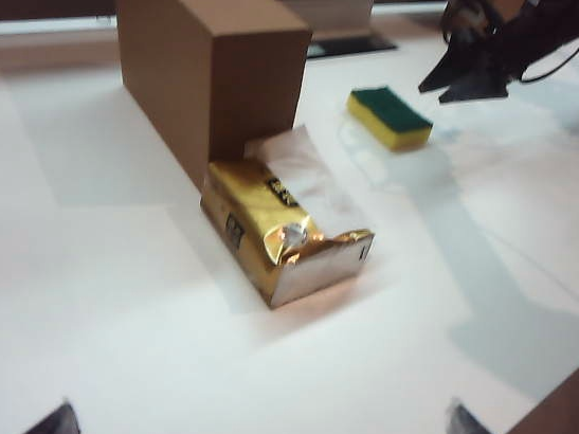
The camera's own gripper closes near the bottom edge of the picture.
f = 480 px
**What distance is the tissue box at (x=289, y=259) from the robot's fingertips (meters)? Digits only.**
0.278

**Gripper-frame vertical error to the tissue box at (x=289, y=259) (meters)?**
0.122 down

